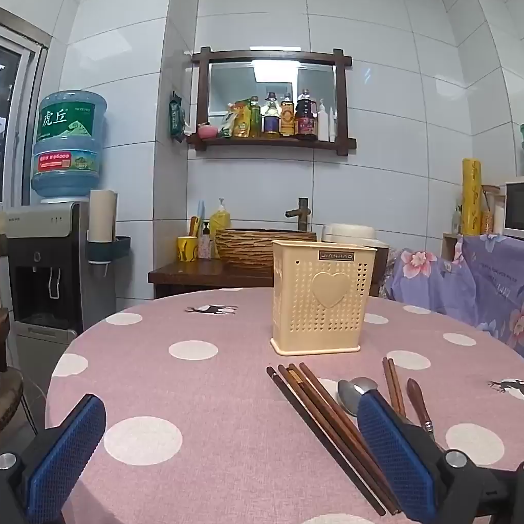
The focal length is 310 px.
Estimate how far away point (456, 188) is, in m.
1.197
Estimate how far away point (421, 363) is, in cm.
39.4
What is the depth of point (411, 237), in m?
1.311
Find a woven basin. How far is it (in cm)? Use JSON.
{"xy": [245, 246], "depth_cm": 103.6}
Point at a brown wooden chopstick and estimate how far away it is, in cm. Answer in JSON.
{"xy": [325, 404], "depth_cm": 30.3}
